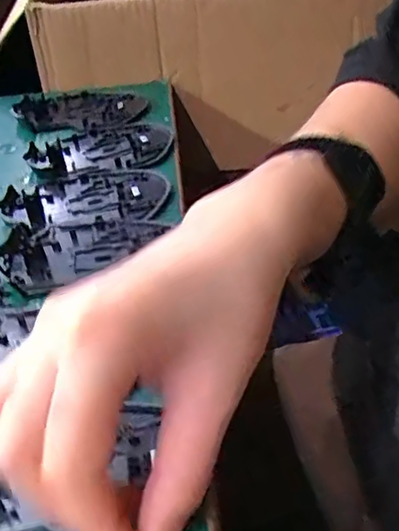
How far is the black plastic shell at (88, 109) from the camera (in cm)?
54.0
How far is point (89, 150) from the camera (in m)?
0.48
